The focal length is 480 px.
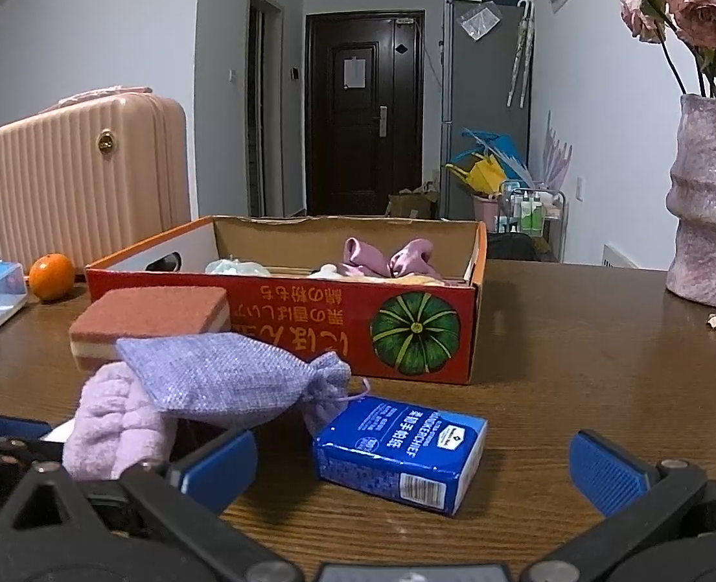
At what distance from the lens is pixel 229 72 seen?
2973 millimetres

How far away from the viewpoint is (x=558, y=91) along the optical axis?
1.993m

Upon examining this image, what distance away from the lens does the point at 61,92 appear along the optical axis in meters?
2.634

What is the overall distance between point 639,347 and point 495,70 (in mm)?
2781

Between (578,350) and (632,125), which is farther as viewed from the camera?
(632,125)

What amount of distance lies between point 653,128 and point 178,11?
2624 millimetres

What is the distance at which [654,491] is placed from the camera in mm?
68

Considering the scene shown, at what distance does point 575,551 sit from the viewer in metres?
0.056

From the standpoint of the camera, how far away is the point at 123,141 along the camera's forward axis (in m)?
0.509

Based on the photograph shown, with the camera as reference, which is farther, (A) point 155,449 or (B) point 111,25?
(B) point 111,25

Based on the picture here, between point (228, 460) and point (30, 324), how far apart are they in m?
0.476

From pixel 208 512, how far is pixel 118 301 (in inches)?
10.98

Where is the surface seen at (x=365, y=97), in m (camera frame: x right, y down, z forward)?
(0.040, -1.899, 4.484)

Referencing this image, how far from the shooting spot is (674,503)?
63 mm

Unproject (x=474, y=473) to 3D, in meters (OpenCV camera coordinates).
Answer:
(0.059, 0.094, 0.230)

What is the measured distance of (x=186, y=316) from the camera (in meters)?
0.292

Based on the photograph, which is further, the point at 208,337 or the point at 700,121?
the point at 700,121
